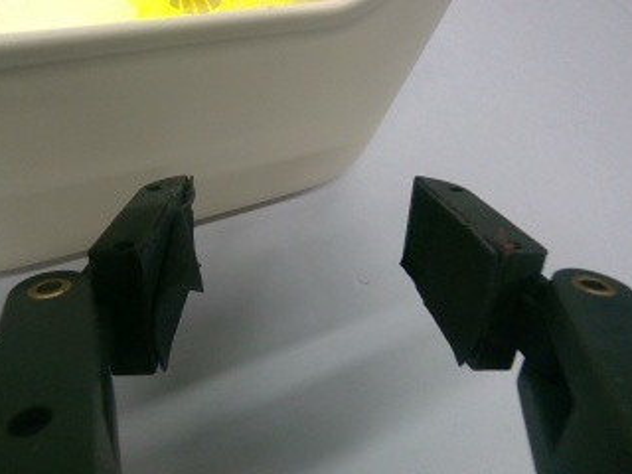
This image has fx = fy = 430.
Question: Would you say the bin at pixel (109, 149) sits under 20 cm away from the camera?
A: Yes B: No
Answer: A

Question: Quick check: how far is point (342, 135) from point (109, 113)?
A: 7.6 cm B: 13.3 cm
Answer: A

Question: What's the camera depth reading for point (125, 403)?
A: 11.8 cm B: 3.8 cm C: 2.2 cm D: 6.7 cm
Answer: A

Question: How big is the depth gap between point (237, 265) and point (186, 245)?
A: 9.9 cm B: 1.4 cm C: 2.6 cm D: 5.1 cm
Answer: D

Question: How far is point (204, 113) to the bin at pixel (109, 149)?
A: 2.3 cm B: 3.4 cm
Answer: A

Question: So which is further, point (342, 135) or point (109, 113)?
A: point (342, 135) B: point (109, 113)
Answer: A

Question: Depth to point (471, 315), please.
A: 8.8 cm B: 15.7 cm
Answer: A

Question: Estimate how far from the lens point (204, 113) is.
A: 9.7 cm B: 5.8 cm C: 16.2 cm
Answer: A

